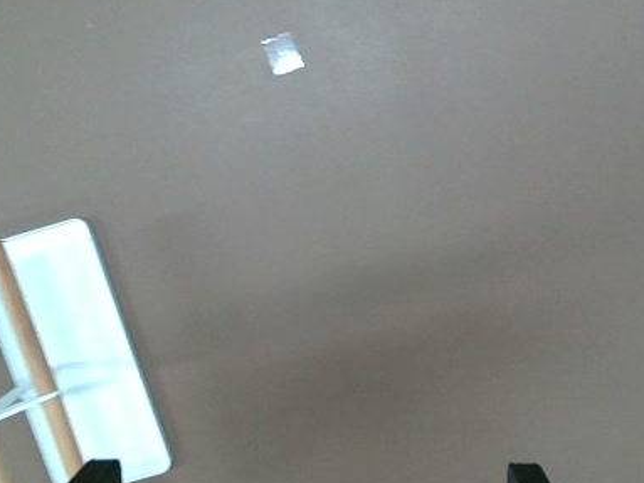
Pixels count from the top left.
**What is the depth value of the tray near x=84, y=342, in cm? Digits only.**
58.7

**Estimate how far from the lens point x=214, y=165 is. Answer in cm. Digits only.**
56.4

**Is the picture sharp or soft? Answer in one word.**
Soft

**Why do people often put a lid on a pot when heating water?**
To make it boil faster

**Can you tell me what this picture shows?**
A plain brownish-grey surface with a small shiny silvery piece near the top and, at the left edge, a white rounded-corner panel or tray with a wooden stick and a thin white item across it.

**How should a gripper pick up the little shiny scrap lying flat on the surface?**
Pinch it gently by an edge

